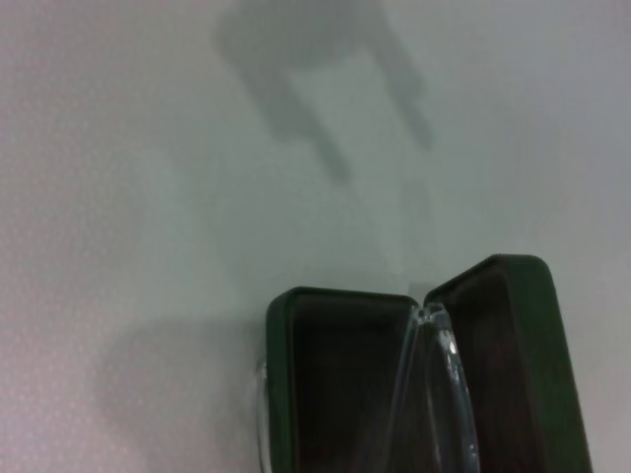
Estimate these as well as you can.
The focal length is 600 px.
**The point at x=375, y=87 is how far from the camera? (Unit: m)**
0.289 m

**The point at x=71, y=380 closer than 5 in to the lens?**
no

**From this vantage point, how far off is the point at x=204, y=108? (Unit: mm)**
232 mm

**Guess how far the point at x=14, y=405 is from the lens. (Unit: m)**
0.166 m

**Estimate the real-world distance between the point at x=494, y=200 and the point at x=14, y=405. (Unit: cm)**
23.5 cm

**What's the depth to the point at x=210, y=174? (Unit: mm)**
224 mm

